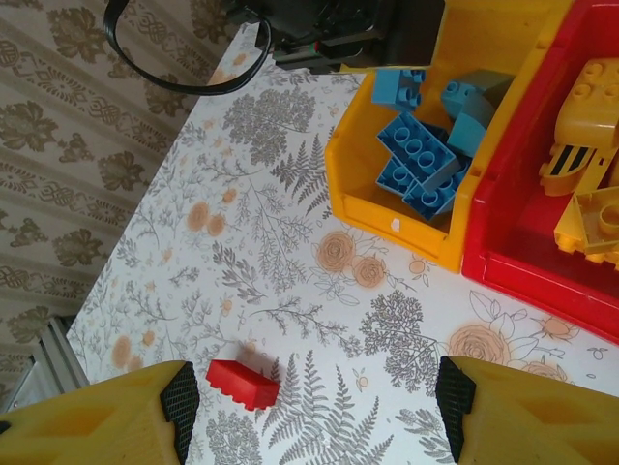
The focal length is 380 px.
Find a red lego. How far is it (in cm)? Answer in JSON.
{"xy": [250, 389], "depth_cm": 32.3}
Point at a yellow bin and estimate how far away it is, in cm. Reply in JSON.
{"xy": [506, 36], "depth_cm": 27.0}
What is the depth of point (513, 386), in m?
0.073
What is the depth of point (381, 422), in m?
0.287
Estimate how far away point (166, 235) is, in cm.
51.1
